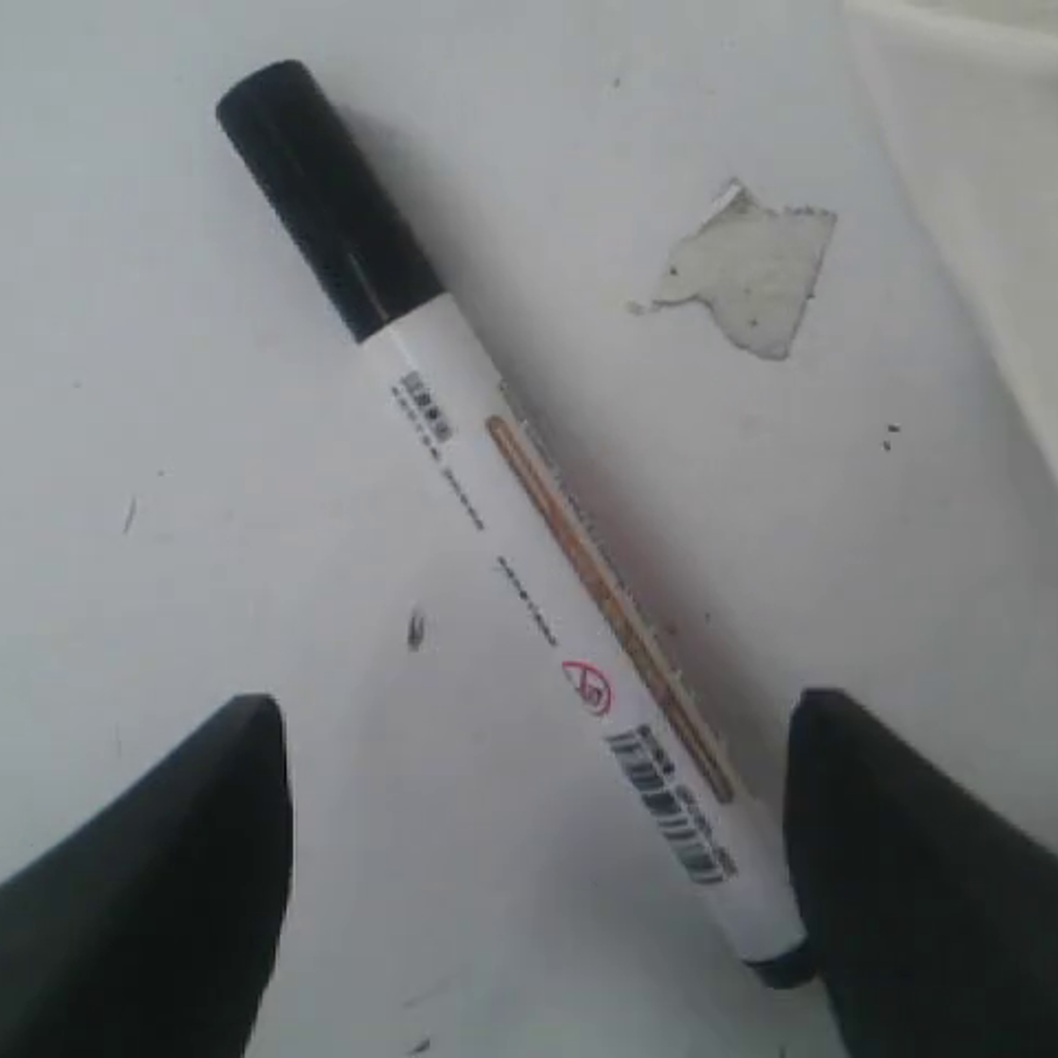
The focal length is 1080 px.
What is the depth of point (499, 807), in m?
0.149
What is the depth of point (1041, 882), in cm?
7.9
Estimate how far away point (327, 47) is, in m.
0.141
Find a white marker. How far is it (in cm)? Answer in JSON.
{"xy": [523, 527], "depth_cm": 13.5}
